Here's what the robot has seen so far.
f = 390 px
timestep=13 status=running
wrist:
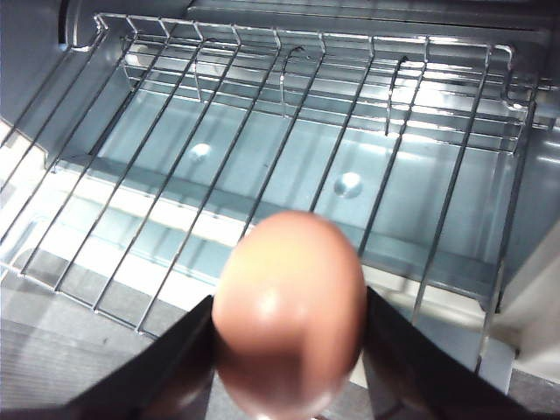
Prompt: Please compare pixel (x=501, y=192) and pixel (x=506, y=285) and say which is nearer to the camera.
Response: Should be pixel (x=506, y=285).

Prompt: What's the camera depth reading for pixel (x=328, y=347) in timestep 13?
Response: 0.091 m or so.

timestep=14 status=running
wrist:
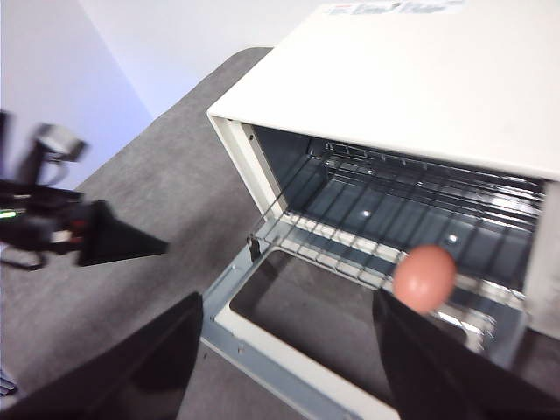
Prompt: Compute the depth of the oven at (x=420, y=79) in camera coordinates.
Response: That's 0.299 m.

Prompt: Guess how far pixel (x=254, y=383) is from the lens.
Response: Approximately 0.398 m.

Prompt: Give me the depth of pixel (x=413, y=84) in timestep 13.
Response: About 0.216 m from the camera.

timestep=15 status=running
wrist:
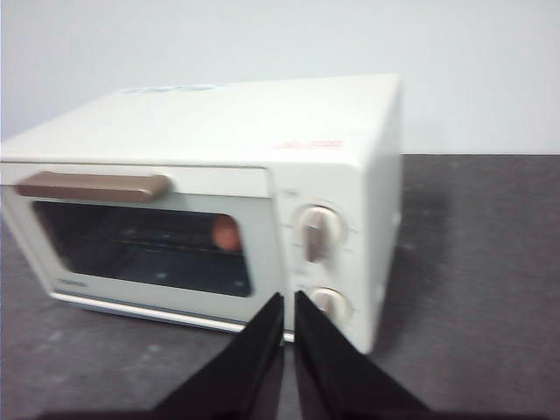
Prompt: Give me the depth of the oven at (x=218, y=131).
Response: Depth: 0.316 m.

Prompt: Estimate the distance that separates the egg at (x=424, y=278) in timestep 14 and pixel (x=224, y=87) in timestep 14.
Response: roughly 0.671 m

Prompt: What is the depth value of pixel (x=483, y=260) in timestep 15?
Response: I'd say 0.444 m.

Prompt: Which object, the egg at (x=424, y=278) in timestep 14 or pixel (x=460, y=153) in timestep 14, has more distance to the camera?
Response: The egg at (x=424, y=278) in timestep 14 is the farther one.

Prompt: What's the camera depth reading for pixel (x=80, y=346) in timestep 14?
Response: Approximately 0.492 m.

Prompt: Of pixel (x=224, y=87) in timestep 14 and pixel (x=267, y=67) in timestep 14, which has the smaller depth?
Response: Closer: pixel (x=267, y=67) in timestep 14

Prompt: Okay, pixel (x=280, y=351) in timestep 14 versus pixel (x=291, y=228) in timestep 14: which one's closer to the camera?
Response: Looks like pixel (x=280, y=351) in timestep 14.

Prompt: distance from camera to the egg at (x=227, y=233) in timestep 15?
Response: I'd say 0.349 m.

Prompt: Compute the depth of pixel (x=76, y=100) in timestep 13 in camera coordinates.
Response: Estimated at 0.258 m.

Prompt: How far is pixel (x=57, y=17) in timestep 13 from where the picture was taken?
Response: Pixel (x=57, y=17) in timestep 13 sits about 0.235 m away.

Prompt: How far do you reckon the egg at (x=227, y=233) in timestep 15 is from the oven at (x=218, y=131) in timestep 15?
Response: Approximately 0.090 m.

